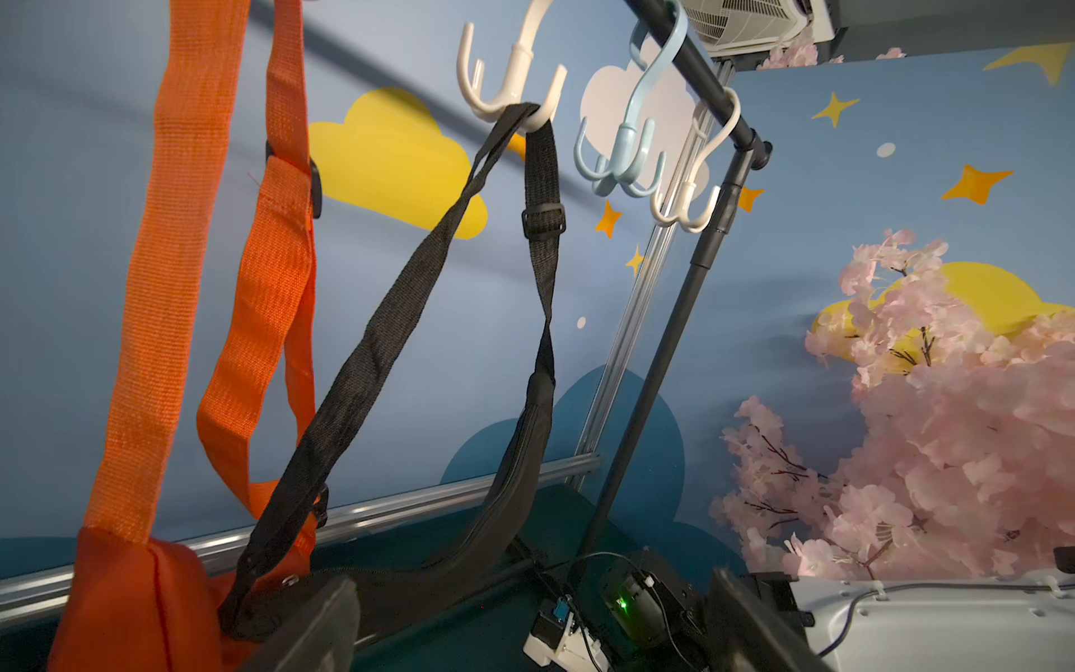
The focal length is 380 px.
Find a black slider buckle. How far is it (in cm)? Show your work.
Pixel: (539, 227)
Opposite edges: (522, 225), (565, 218)
Size in pixels = sqrt((565 - 522)**2 + (225 - 218)**2) = 44 px
True size ~ 3.1 cm
Depth = focal length * true size / size in pixels = 380 * 3.1 / 44 = 26.8 cm
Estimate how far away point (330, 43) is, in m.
0.367
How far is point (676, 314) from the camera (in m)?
0.499
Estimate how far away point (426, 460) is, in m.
0.666
